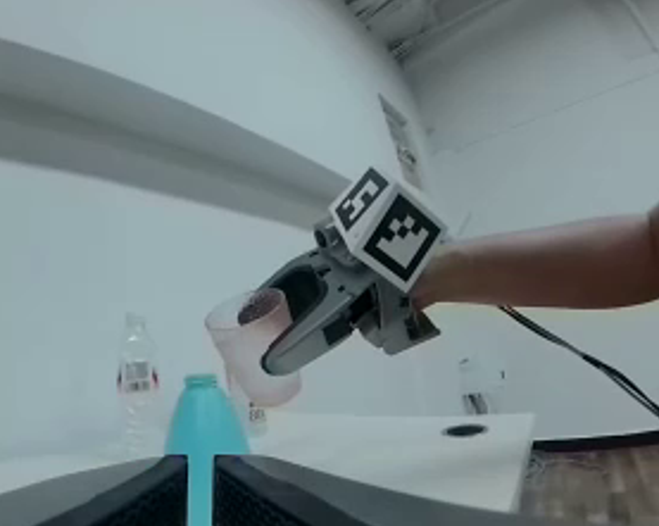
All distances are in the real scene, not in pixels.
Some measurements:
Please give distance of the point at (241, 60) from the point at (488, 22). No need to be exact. It's about 265 cm.
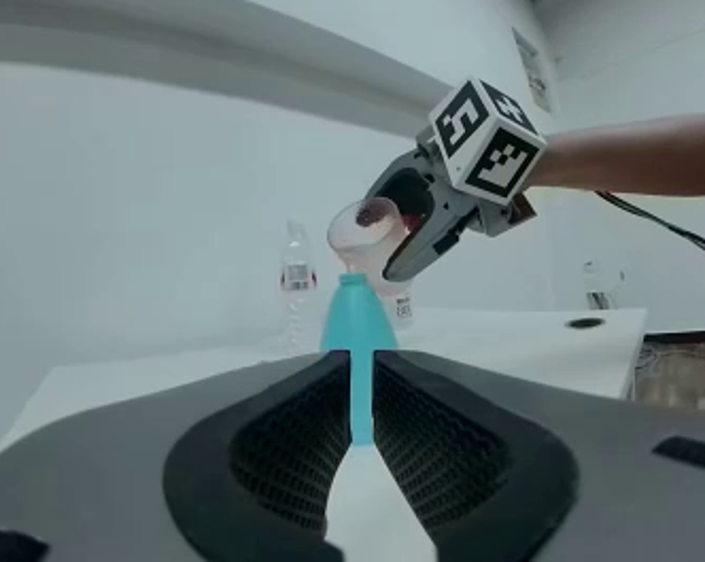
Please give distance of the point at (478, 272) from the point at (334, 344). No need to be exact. It's about 114 cm.
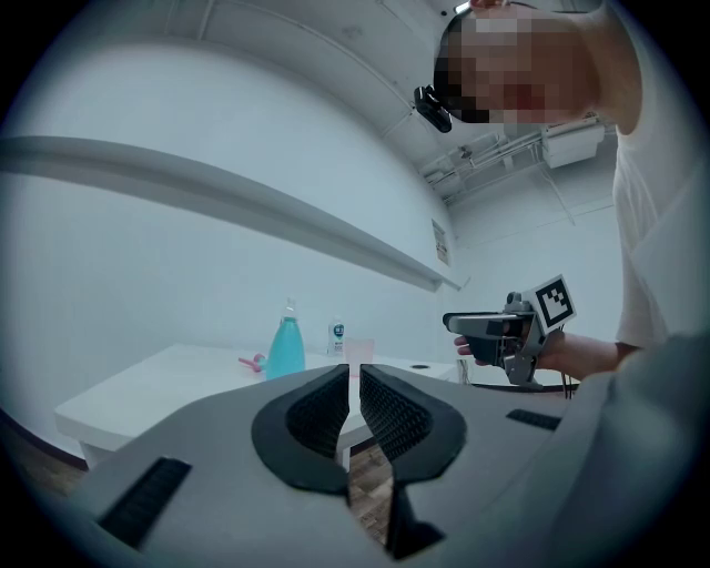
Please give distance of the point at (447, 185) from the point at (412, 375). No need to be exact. It's about 318 cm.
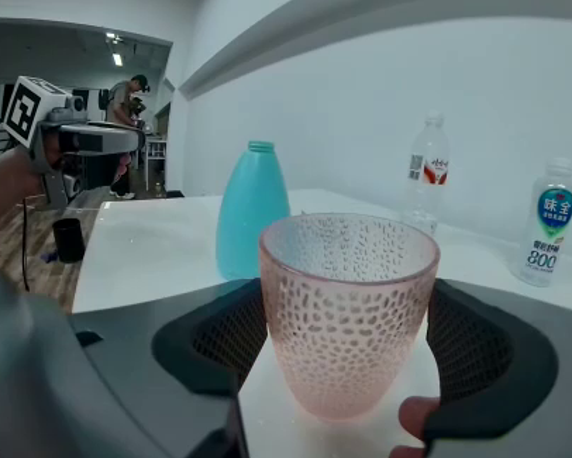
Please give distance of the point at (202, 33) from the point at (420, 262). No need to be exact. It's about 236 cm.
